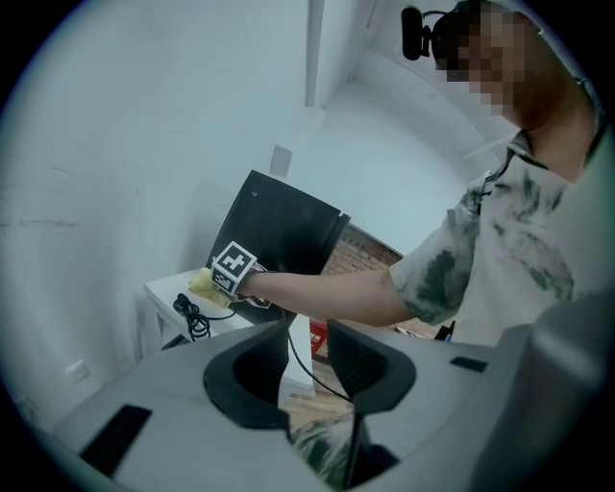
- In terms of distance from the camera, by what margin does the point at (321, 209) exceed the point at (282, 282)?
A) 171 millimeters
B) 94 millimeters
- A
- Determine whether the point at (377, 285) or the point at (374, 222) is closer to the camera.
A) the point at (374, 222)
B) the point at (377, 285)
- B
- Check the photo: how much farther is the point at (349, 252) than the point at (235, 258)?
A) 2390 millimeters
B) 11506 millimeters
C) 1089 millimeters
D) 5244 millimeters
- C
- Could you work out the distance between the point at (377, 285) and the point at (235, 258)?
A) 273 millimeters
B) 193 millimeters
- A
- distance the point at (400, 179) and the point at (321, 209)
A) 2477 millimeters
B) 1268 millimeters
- B
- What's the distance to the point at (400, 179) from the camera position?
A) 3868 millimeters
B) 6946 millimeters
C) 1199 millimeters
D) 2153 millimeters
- C
